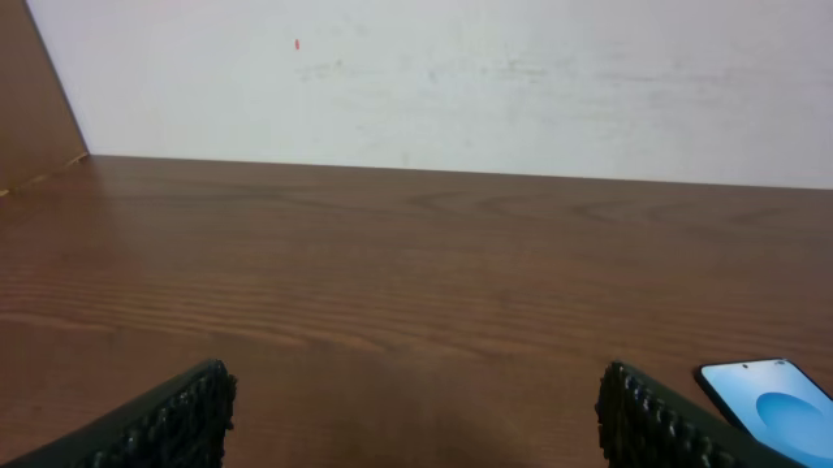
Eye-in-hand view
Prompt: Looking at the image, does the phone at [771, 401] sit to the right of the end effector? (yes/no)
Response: yes

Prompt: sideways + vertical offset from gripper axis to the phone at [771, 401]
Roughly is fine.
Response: right by 23 centimetres, then down by 15 centimetres

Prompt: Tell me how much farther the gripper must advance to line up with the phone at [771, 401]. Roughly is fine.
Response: 13 centimetres

